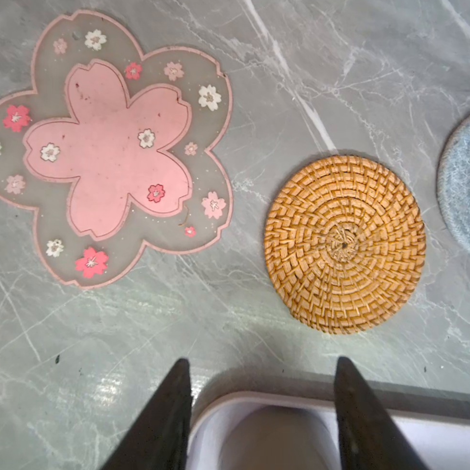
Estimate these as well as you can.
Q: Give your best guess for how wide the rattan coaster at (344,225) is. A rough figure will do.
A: around 107 millimeters
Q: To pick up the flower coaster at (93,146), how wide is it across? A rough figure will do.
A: around 139 millimeters
